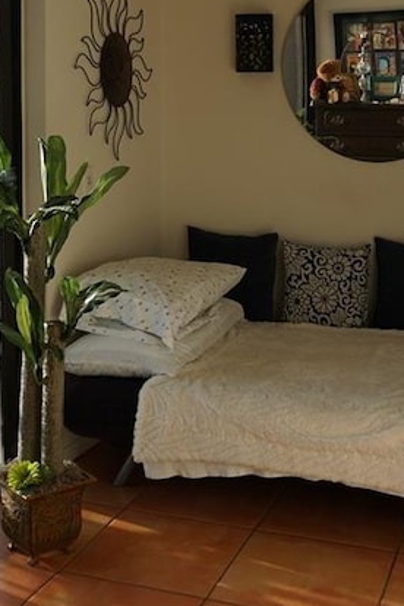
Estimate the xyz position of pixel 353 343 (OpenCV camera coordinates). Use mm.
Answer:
(626, 159, 4024)

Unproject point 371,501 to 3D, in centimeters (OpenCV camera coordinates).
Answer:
(62, 71, 364)

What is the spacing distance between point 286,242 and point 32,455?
69.6 inches

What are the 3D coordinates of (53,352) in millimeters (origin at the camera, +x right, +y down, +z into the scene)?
(-476, 151, 3128)

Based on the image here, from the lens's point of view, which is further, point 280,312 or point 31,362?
point 280,312

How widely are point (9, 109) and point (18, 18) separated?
0.35m

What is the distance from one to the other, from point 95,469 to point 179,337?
0.70 m

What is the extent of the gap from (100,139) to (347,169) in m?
1.17

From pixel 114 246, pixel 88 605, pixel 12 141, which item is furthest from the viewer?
pixel 114 246

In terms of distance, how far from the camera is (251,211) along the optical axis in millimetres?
4613

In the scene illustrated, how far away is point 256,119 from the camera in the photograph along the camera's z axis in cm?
451

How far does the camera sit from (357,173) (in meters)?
4.38

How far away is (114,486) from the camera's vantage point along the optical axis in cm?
376

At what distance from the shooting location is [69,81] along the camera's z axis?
12.1ft

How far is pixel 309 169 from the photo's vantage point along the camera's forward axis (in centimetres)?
447

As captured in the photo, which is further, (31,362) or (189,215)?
(189,215)

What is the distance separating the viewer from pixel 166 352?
3596 millimetres

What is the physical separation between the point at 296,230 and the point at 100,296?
1511 mm

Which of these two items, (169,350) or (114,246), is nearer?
(169,350)

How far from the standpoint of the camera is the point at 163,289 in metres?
3.69

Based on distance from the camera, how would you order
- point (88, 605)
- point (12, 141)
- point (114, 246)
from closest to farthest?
point (88, 605) → point (12, 141) → point (114, 246)

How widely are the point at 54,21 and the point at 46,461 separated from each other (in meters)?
1.61

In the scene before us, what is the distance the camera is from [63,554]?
3241 mm
